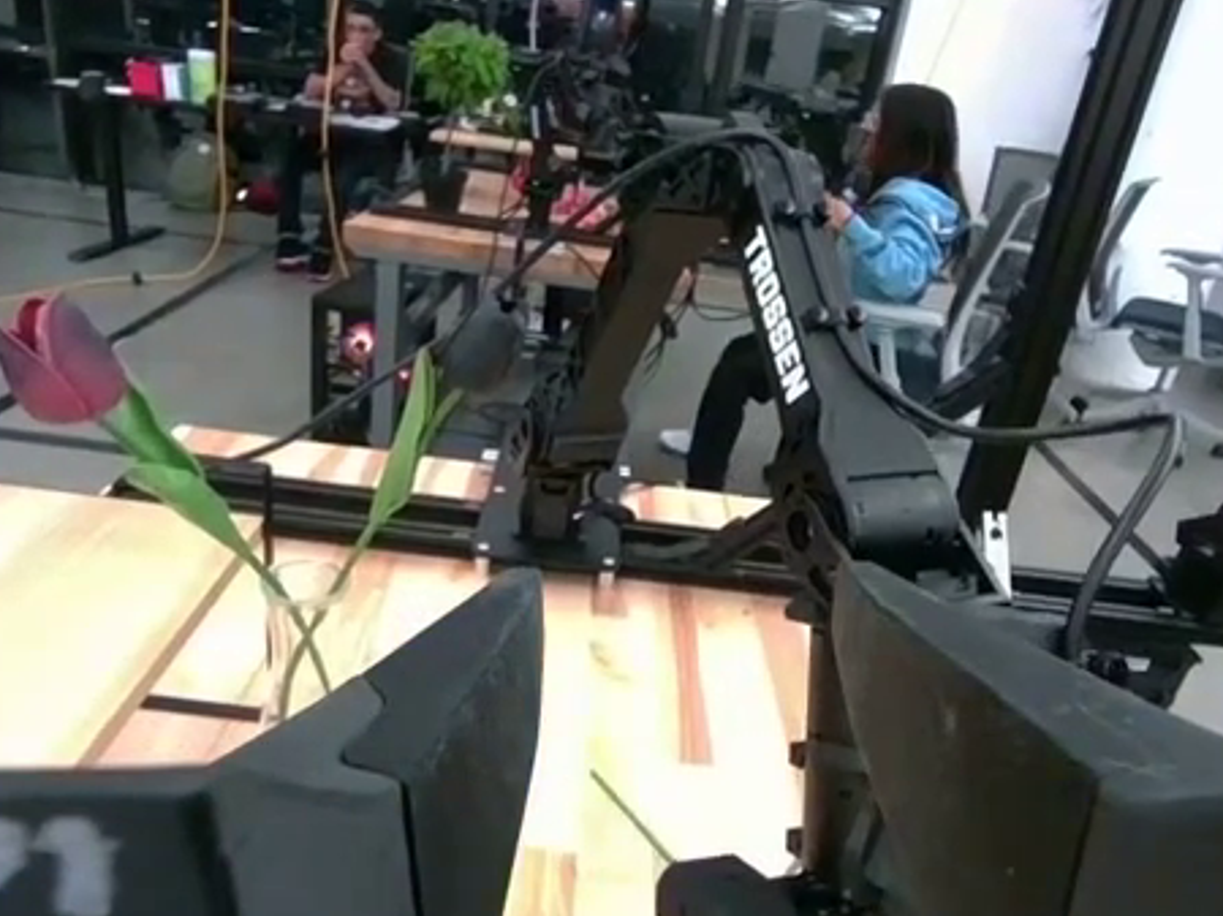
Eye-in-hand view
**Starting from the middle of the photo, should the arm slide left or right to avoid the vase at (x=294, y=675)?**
right

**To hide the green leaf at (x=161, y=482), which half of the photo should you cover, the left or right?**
left

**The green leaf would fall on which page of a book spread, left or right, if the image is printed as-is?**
left

